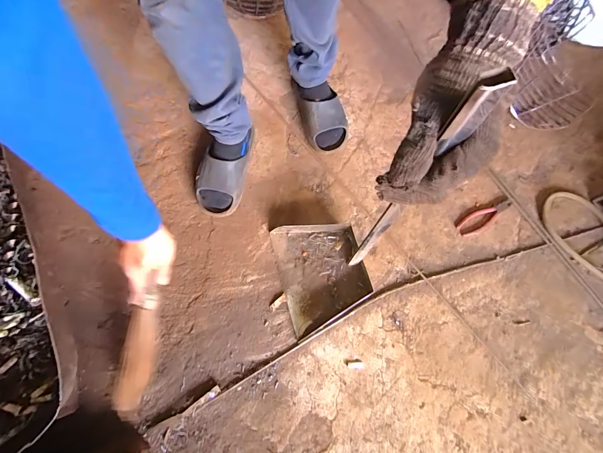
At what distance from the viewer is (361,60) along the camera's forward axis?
2.981ft

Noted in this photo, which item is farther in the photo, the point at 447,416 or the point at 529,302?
the point at 529,302

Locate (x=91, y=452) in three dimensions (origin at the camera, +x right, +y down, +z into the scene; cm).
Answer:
(-36.2, 38.9, 51.8)

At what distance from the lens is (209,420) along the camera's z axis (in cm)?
58.3

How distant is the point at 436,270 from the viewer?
711mm

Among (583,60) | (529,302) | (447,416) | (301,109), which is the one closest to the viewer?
(447,416)

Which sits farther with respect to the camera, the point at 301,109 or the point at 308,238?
the point at 301,109

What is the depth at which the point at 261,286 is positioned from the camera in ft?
2.25

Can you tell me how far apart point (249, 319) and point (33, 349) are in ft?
1.16

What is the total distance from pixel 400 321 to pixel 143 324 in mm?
513

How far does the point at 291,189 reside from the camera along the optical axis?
76.8 centimetres

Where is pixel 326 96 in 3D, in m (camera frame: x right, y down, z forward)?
(0.065, -0.340, 0.786)

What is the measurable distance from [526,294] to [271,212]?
0.63 m

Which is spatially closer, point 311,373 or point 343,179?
point 311,373

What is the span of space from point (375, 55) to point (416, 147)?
84.3 cm

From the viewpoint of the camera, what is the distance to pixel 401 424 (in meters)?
0.60

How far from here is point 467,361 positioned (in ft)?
2.11

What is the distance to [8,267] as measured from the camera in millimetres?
442

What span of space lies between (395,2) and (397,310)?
98.3 cm

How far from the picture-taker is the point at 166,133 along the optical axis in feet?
2.64

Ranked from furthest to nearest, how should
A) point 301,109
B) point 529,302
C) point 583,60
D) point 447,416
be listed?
point 583,60
point 301,109
point 529,302
point 447,416

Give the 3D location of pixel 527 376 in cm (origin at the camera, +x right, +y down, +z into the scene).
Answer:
(47.9, 31.7, 63.7)

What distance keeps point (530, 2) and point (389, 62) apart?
82.4 cm
